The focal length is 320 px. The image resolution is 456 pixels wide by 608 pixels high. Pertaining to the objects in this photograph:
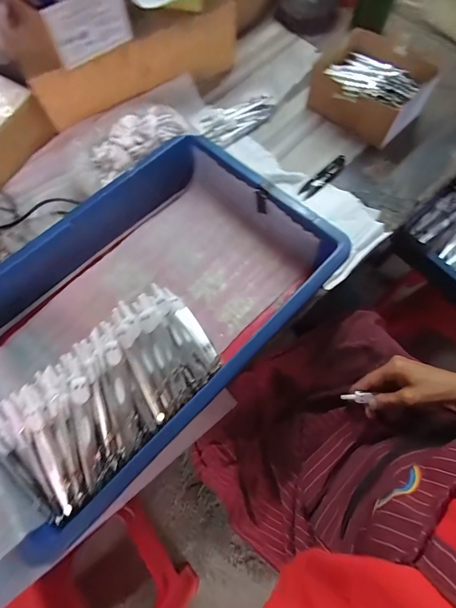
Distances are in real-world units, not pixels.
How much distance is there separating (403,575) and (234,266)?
327 millimetres

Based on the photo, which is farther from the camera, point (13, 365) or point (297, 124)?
point (297, 124)

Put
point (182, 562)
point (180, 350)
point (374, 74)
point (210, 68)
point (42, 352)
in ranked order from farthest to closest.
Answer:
point (182, 562) → point (210, 68) → point (374, 74) → point (42, 352) → point (180, 350)

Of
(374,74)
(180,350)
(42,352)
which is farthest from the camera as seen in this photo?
(374,74)

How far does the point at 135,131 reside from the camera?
1.537 feet

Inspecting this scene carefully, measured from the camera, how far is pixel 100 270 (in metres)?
0.424

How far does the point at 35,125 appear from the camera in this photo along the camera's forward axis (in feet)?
1.563

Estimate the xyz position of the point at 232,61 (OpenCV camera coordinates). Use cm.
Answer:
(0.7, -40.1, 52.2)

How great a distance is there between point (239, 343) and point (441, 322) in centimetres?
48.6

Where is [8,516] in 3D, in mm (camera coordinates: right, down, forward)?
(-191, 185, 275)

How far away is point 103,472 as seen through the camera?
30.5 cm

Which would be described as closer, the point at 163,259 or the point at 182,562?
the point at 163,259

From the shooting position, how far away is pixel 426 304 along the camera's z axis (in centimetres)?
64.8

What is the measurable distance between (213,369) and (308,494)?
0.691 ft

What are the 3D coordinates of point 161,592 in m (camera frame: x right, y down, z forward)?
(-0.143, 0.622, 0.681)

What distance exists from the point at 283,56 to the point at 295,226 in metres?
0.361

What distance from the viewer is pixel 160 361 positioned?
335mm

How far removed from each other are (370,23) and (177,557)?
1.296 metres

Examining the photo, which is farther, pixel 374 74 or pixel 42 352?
pixel 374 74

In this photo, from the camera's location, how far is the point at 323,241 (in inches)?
13.66

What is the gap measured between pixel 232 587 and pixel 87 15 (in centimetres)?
114.5

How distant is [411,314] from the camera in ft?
2.165

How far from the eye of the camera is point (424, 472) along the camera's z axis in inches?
10.70
